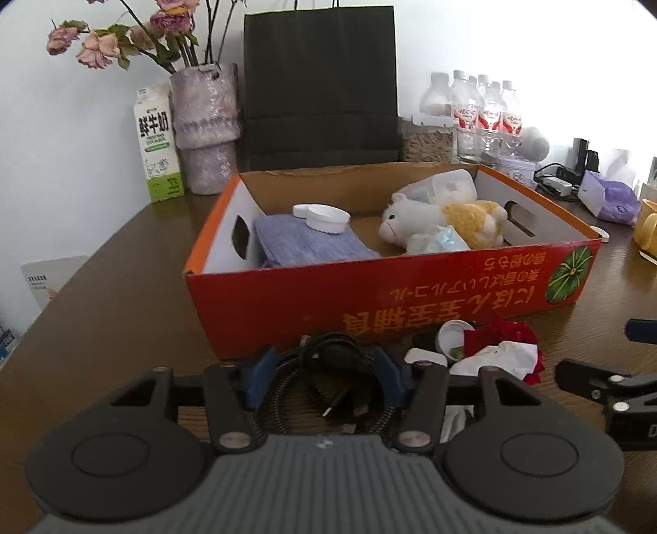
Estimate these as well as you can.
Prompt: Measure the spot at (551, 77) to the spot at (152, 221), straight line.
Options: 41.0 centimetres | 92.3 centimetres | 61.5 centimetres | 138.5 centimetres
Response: 92.3 centimetres

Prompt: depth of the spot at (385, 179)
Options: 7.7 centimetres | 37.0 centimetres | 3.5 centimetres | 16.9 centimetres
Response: 37.0 centimetres

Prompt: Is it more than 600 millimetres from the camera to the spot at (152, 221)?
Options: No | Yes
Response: No

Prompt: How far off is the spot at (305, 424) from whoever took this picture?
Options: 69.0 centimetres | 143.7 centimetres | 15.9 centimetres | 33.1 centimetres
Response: 15.9 centimetres

